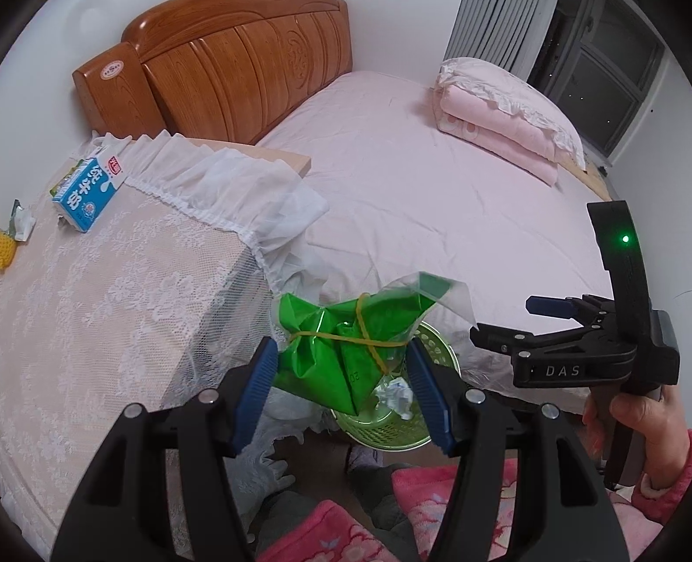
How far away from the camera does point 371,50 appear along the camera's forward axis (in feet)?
3.847

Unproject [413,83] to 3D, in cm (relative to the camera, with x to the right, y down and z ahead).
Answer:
(41.3, -118.6, 126.9)

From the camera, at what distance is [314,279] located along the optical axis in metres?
0.342

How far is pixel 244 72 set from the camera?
1.857 ft

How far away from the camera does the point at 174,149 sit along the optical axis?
0.899 feet

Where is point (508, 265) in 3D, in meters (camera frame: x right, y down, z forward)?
(0.459, -0.044, 0.661)

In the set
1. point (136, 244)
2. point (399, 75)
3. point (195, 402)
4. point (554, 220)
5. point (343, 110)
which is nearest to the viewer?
point (195, 402)

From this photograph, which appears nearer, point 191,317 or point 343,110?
point 191,317

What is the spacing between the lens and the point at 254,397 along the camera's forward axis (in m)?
0.085

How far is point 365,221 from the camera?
66.6 centimetres

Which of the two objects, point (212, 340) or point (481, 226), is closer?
point (212, 340)

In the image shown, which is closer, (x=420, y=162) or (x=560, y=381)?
(x=560, y=381)

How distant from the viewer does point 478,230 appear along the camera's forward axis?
712 mm

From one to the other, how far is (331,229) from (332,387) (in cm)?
55.9

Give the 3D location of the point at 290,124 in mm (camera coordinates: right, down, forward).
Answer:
(-203, -580, 867)

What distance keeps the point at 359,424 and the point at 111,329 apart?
0.632 metres

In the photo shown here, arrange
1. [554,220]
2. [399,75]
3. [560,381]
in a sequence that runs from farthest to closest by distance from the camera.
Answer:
[399,75], [554,220], [560,381]

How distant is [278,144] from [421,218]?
52.5 cm

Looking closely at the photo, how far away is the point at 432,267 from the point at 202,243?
20.68 inches

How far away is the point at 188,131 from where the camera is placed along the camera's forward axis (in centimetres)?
49.0

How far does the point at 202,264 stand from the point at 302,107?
102.2 cm

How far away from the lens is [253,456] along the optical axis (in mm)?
524

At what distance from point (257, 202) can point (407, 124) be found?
0.981 m
